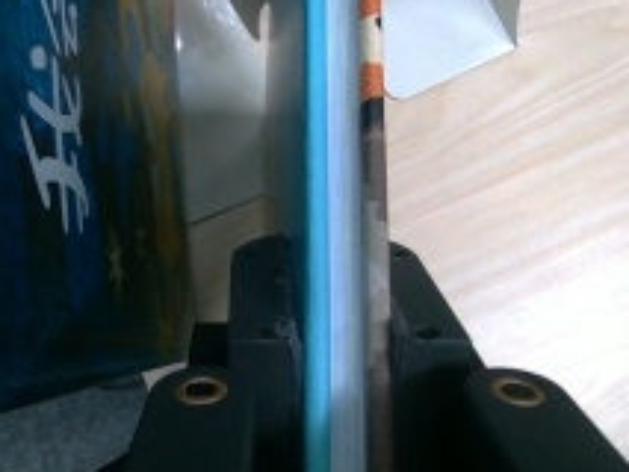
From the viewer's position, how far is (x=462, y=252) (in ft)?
1.182

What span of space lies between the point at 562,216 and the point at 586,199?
0.018 m

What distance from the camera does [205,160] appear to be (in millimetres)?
343

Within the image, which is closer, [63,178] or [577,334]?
[63,178]

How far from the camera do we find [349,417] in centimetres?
7.1

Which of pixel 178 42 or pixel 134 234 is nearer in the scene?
pixel 134 234

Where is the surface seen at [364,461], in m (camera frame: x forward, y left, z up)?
(0.070, -0.005, -0.025)

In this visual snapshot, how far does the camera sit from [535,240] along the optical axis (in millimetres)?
369

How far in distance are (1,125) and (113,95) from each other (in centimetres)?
7.3

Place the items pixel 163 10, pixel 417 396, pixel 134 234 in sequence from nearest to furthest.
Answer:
1. pixel 417 396
2. pixel 134 234
3. pixel 163 10

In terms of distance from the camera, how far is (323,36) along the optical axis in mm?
79

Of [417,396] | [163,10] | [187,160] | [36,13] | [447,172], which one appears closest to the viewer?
[417,396]

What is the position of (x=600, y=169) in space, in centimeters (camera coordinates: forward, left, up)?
(38.2, -16.4, 3.8)

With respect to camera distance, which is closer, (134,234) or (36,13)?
(36,13)

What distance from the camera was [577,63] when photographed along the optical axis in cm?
39.2

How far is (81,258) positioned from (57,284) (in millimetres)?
15

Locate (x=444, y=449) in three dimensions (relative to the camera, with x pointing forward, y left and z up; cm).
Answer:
(8.0, -1.6, -2.6)

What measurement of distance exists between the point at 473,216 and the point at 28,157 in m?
0.300

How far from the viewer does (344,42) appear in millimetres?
79

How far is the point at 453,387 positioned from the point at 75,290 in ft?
0.227

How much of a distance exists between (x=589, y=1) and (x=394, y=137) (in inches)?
5.99

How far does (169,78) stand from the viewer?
293mm

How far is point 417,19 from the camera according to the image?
0.378 m
